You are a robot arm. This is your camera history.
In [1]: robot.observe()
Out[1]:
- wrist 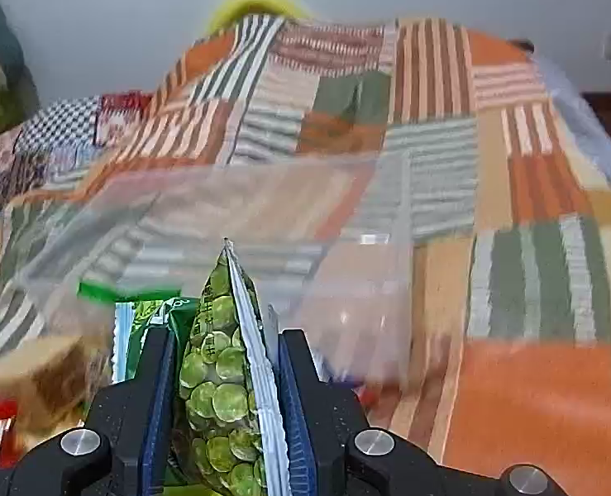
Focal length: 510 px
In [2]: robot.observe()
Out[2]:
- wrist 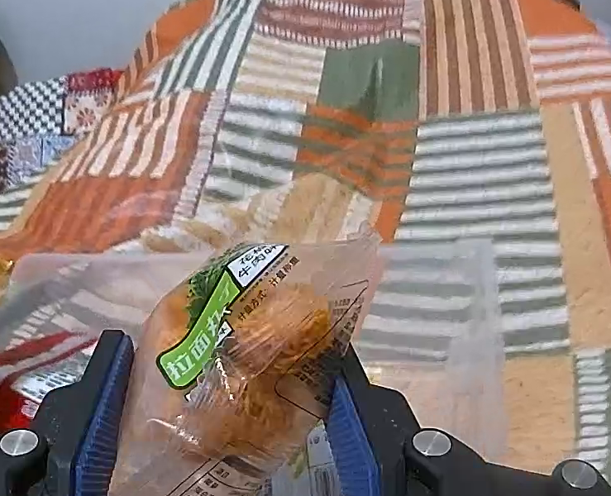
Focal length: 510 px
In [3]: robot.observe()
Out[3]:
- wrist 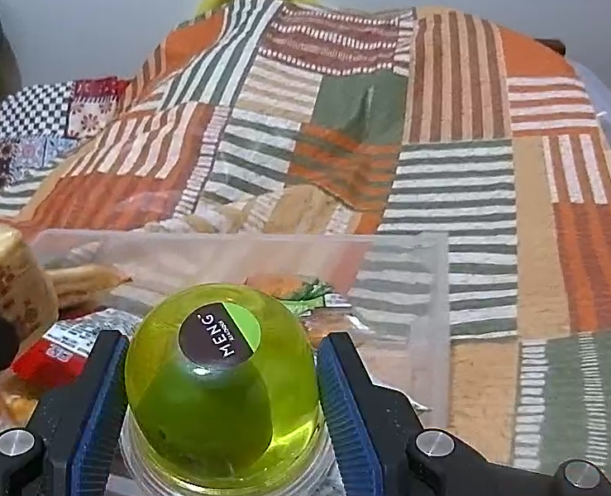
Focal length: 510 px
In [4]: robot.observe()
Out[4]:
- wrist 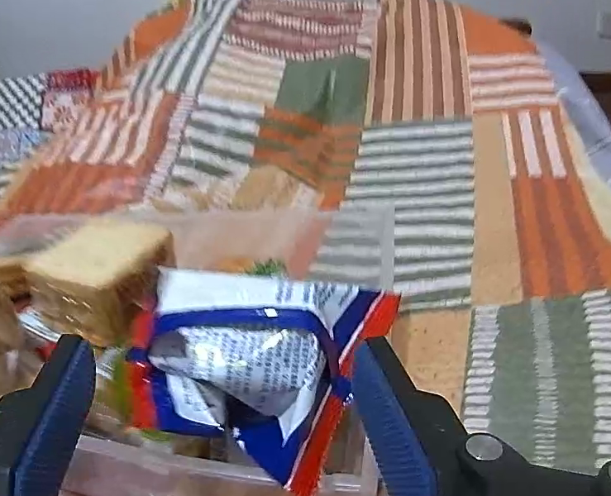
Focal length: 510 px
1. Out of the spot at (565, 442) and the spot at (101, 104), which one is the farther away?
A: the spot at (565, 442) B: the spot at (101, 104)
B: the spot at (101, 104)
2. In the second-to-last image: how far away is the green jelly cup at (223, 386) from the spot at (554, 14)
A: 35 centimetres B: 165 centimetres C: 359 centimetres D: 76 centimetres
B: 165 centimetres
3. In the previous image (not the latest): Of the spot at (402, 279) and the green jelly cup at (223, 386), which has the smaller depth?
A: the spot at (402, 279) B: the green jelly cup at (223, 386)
B: the green jelly cup at (223, 386)
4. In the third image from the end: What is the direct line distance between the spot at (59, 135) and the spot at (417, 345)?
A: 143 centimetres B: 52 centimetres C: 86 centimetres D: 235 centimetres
C: 86 centimetres
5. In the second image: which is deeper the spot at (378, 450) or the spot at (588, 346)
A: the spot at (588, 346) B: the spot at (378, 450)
A: the spot at (588, 346)
